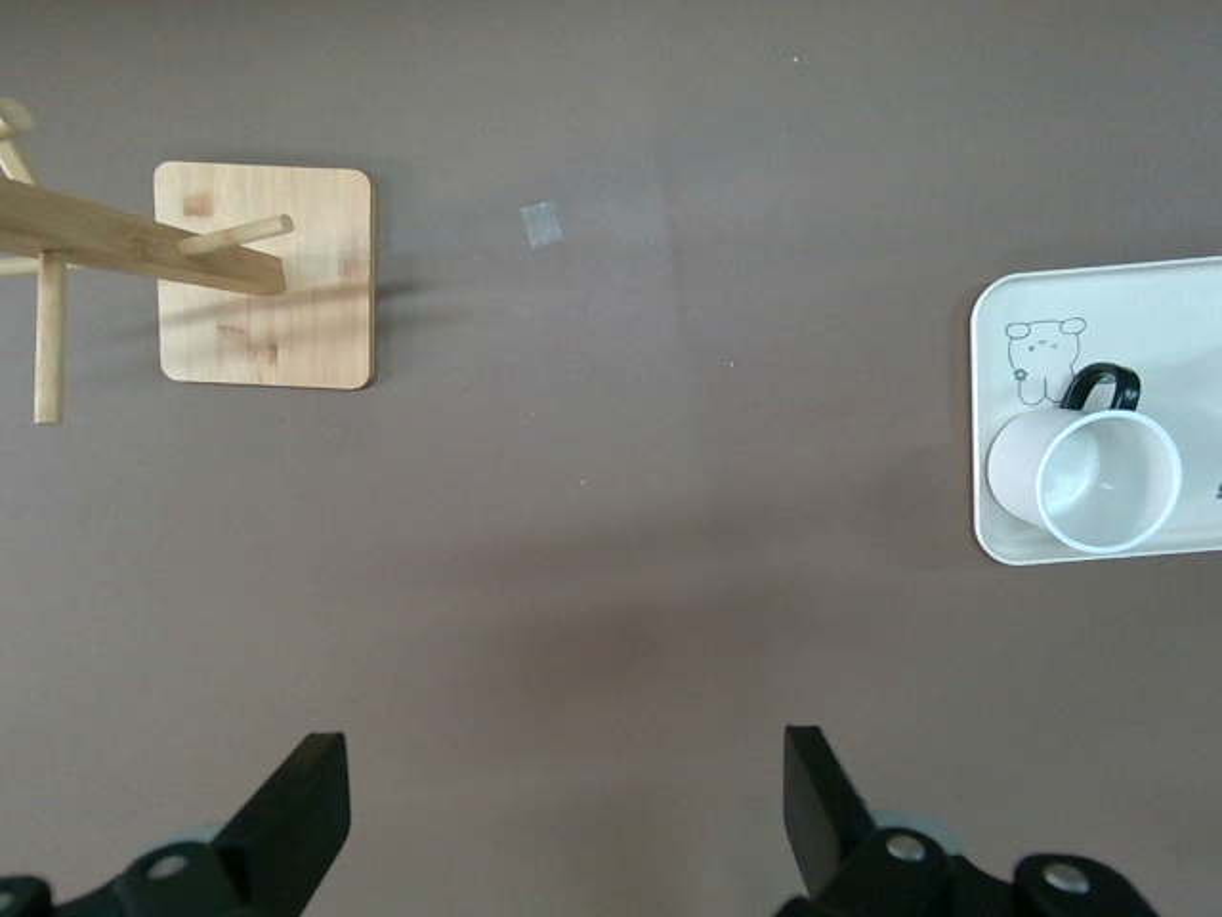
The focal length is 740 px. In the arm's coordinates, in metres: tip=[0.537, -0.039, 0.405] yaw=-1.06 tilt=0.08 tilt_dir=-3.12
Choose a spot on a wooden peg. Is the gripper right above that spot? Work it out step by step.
Wooden peg: at (48, 325)
Going straight down, the gripper lands at: (623, 463)
Gap right in the image ~ -0.252 m
Gap up in the image ~ 0.105 m
Image right, in the arm's axes = (cos(yaw), sin(yaw)) = (cos(-1.06), sin(-1.06)) = (0.489, -0.872)
Image up, in the arm's axes = (-sin(yaw), cos(yaw)) = (0.872, 0.489)
Move = gap right * image right + gap up * image up = -0.252 * (0.489, -0.872) + 0.105 * (0.872, 0.489) = (-0.032, 0.271) m
Goal = tip + move = (0.537, -0.039) + (-0.032, 0.271) = (0.505, 0.232) m
Distance to move = sqrt((-0.032)**2 + 0.271**2) = 0.273 m
Lined up (within 0.02 m)? 0.273 >= 0.02, so no
